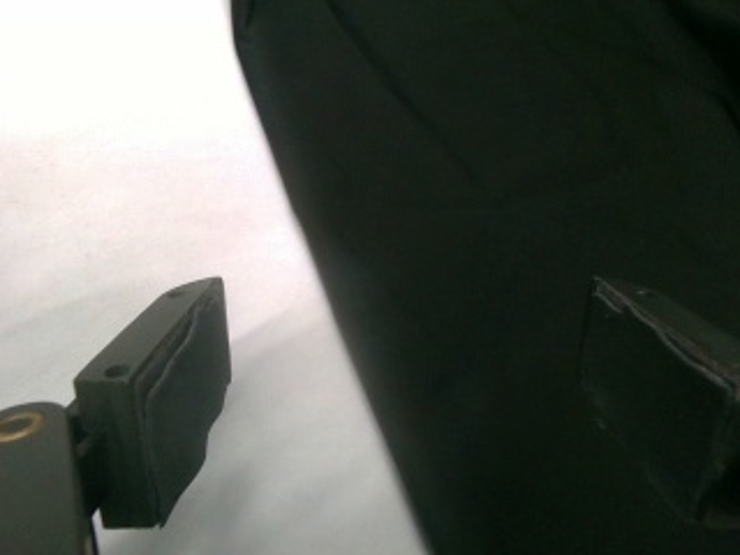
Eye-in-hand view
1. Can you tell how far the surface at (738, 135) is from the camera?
195 mm
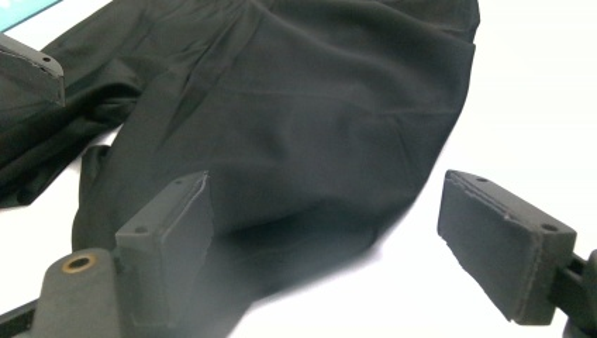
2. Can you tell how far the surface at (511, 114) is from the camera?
172 mm
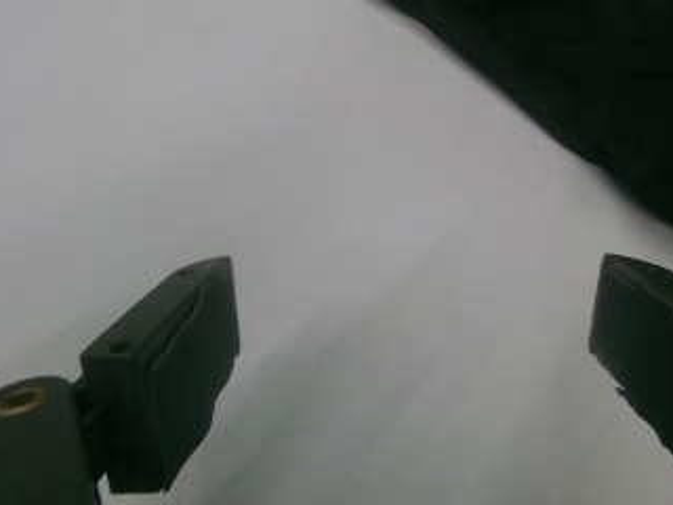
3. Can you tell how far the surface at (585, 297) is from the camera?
155 mm
